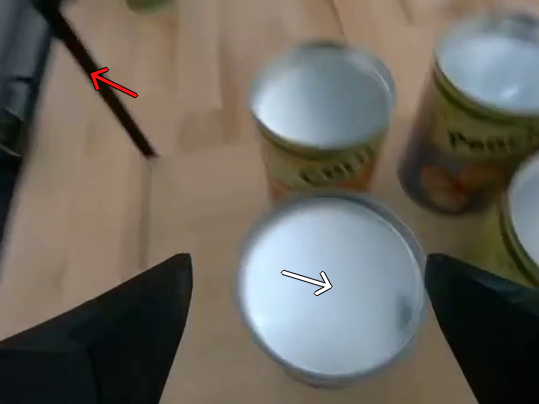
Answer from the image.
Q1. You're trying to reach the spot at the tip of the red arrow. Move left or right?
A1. Left

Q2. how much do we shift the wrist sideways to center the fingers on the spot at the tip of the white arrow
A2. Right 0.7 cm

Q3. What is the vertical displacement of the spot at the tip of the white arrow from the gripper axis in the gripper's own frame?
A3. Down 1.7 cm

